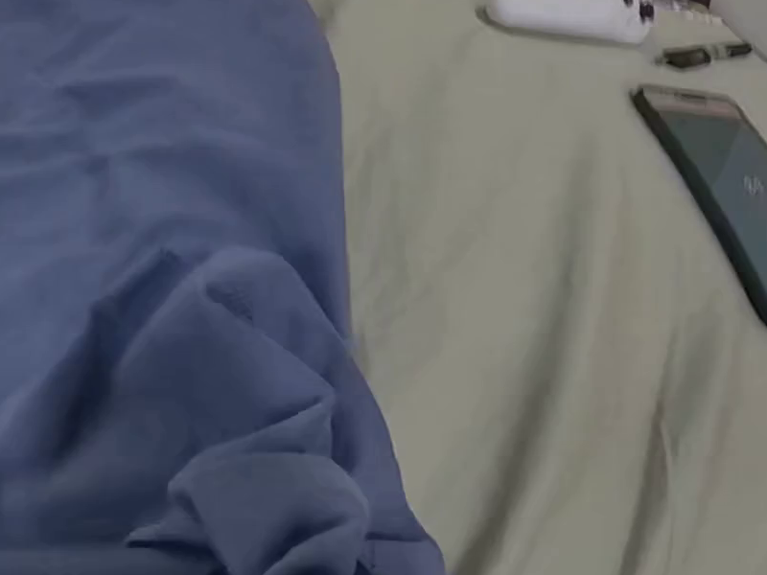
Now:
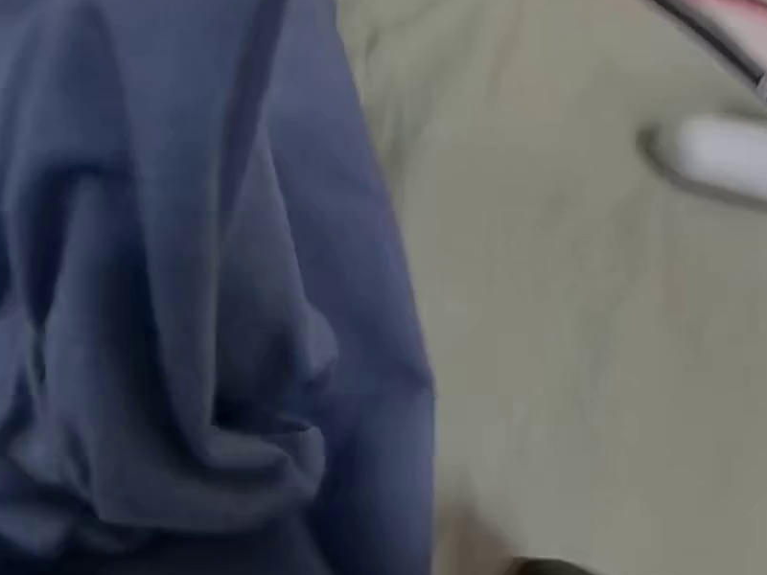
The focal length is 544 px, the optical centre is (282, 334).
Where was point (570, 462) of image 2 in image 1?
[425, 113]
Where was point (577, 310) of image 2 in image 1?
[426, 66]
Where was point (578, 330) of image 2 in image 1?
[427, 72]
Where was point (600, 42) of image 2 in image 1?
out of view
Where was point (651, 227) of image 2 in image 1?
[474, 37]
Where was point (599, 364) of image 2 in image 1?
[439, 83]
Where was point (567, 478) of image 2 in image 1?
[423, 118]
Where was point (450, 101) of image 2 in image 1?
out of view
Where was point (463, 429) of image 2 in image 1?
[367, 103]
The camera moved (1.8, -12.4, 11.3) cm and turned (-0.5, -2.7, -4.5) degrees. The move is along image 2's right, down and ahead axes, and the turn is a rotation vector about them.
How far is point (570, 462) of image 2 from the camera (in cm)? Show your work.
In image 1: (425, 113)
Lens distortion: too large to triangulate
Depth by eye ≈ 10.9 cm
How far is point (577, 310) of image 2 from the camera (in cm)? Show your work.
In image 1: (426, 66)
Lens distortion: too large to triangulate
Depth by eye ≈ 12.8 cm
